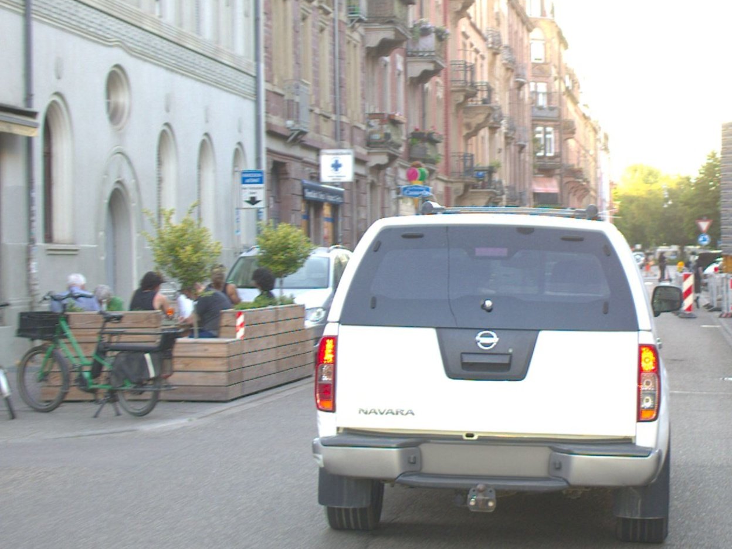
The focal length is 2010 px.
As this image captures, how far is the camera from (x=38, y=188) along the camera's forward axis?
87.8ft

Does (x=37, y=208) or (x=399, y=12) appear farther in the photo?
(x=399, y=12)

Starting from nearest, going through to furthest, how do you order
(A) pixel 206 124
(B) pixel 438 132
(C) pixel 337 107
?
1. (A) pixel 206 124
2. (C) pixel 337 107
3. (B) pixel 438 132

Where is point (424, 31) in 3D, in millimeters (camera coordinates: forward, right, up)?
(58787, 1705, 7072)

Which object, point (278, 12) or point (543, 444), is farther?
point (278, 12)

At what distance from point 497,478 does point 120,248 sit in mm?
21505

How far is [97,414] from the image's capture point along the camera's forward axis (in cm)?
1839

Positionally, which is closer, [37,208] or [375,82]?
[37,208]

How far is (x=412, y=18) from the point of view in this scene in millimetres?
56882

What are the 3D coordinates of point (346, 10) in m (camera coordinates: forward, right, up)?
(51.00, -0.50, 6.66)

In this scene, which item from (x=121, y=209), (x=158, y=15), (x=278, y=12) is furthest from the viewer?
(x=278, y=12)

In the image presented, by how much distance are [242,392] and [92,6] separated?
10.6 meters

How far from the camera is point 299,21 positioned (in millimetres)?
44211

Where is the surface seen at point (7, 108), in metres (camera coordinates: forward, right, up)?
(25.08, -4.46, 2.05)

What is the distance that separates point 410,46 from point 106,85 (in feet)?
99.0

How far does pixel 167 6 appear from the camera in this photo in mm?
33564

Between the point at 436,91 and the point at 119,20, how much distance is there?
128ft

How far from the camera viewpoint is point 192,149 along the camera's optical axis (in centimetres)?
3531

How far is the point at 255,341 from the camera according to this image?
2099 cm

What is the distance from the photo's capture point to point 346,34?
51364 millimetres

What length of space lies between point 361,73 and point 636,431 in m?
43.5

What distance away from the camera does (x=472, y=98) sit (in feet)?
256

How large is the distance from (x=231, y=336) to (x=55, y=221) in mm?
7558
